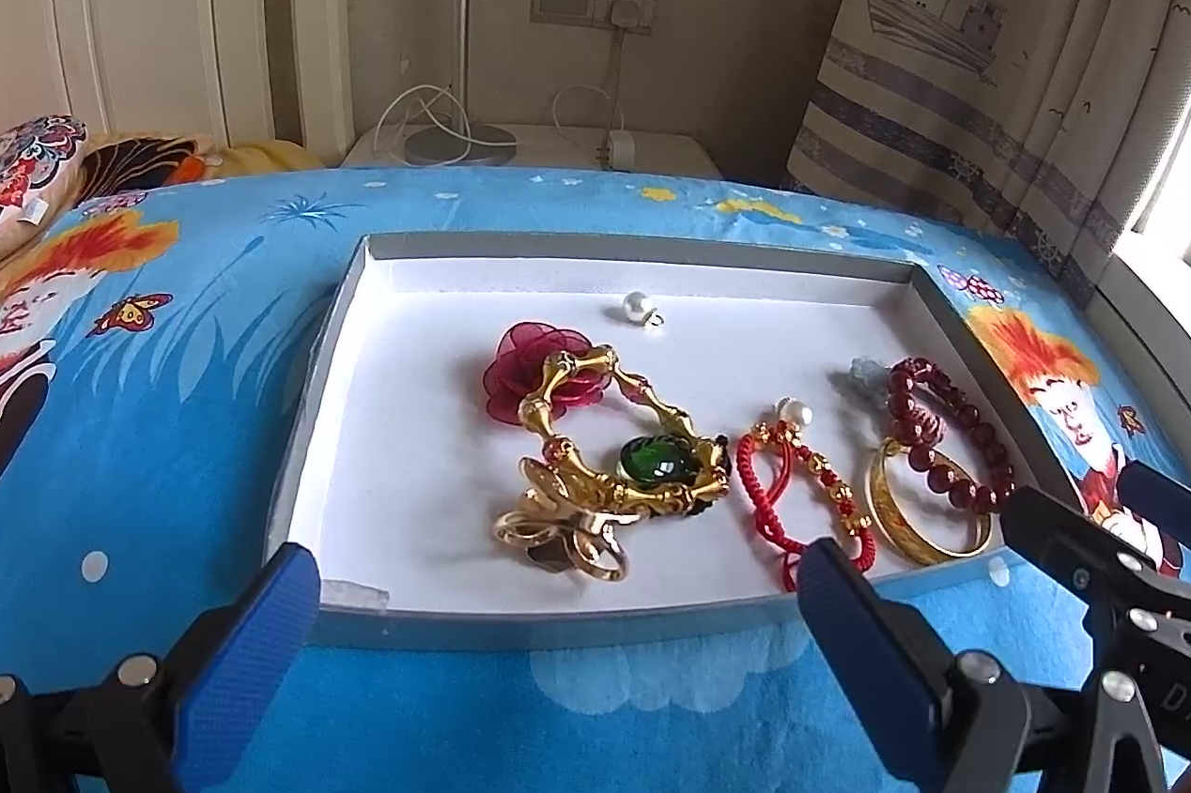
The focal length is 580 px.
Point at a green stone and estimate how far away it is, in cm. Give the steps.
Location: (652, 461)
Edges: (619, 467), (694, 455)
Apparent span = sqrt((694 - 619)**2 + (467 - 455)**2) = 76 px
Actual span ~ 2.6 cm
Depth = focal length * actual span / apparent span = 580 * 2.6 / 76 = 19.8 cm
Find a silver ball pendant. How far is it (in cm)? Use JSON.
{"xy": [787, 409], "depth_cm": 21.6}
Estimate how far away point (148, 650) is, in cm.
13.5
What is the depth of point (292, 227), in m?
0.285
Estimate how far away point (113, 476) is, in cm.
17.6
